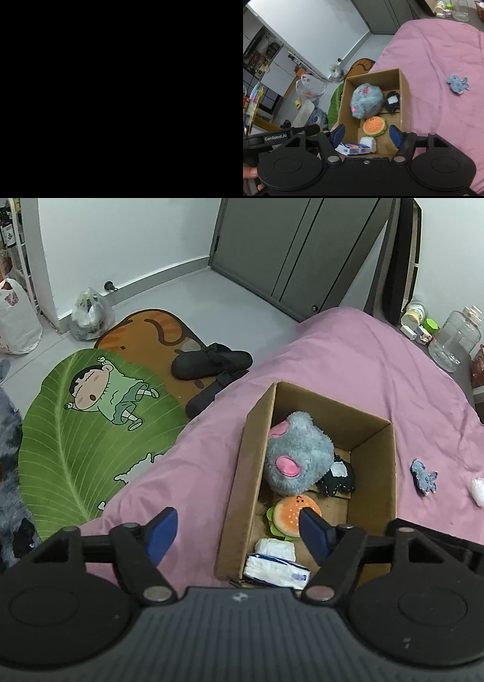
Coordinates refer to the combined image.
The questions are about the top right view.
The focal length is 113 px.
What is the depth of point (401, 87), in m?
0.216
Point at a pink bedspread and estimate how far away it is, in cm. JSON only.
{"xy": [438, 52], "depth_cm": 29.8}
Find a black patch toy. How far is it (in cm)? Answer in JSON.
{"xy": [392, 101], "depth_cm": 28.3}
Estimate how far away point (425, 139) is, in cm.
8.3
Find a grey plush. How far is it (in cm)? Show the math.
Position in the image: (365, 102)
Endpoints: (351, 97), (382, 107)
Size in the image = sqrt((382 - 351)^2 + (107 - 97)^2) = 33 px
Physical size: about 8.0 cm
Distance = focal length * physical size / size in the image = 113 * 8.0 / 33 = 27.4 cm
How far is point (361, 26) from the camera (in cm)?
127.8
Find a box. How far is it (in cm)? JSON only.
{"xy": [403, 96], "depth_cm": 21.5}
